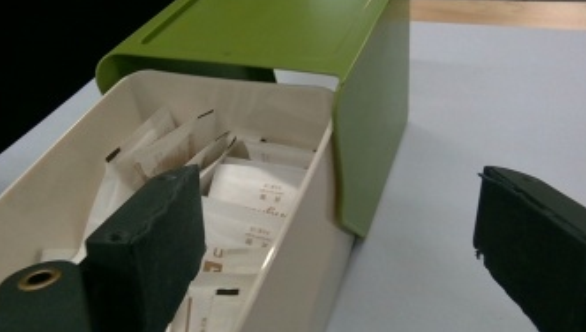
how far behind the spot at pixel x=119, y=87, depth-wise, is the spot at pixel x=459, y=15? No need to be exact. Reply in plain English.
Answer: Close to 223 millimeters.
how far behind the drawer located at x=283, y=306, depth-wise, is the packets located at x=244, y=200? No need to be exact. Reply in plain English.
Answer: Close to 58 millimeters.
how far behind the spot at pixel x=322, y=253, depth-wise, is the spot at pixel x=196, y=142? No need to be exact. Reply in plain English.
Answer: Close to 39 millimeters.
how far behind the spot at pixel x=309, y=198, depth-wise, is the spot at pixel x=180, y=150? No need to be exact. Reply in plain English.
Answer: Close to 68 millimeters.
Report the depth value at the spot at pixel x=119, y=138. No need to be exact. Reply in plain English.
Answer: Roughly 218 millimeters.
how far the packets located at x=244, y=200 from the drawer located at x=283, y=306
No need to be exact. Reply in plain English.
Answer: Somewhere around 70 millimeters.
